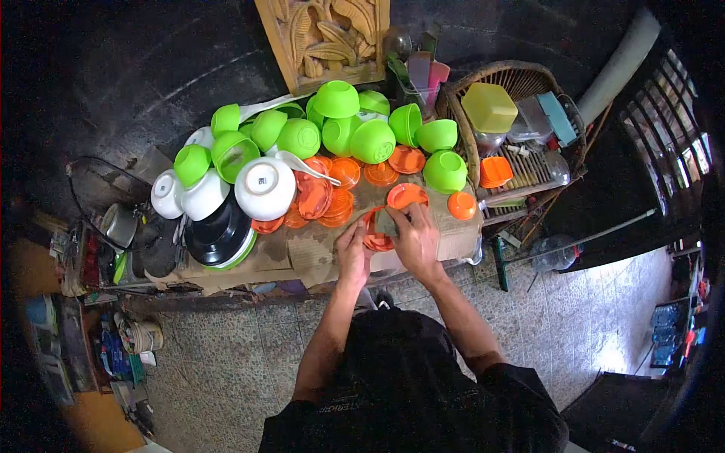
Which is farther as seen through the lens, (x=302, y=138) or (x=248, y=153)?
(x=248, y=153)

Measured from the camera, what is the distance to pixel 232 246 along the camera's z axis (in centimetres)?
47.7

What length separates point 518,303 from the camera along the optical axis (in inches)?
52.00

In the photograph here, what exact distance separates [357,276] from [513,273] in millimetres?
1401

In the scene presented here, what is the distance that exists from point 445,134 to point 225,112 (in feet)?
1.789

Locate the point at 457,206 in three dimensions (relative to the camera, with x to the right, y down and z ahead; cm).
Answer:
(20.9, -4.1, 49.3)

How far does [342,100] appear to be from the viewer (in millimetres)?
460

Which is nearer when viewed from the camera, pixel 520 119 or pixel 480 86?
pixel 480 86

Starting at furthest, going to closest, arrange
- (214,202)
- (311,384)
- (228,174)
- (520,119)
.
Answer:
(520,119) > (228,174) > (214,202) > (311,384)

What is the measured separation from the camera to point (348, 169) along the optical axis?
0.538 meters

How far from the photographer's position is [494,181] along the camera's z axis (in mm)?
538

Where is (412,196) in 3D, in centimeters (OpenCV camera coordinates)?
(10.8, -6.6, 51.4)

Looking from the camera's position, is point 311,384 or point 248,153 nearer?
point 311,384

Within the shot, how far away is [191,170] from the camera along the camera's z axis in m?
0.424

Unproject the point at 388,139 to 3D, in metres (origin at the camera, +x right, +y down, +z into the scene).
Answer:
(0.052, -0.188, 0.484)

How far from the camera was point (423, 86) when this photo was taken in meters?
0.475

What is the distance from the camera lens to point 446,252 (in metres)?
0.536

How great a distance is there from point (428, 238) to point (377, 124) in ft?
0.862

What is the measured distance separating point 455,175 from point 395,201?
0.156 metres

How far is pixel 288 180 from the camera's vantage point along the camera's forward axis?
0.479 meters

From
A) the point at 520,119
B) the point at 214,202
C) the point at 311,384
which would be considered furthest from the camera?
the point at 520,119

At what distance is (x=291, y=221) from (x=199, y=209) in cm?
23.5

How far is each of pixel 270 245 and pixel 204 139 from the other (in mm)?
361
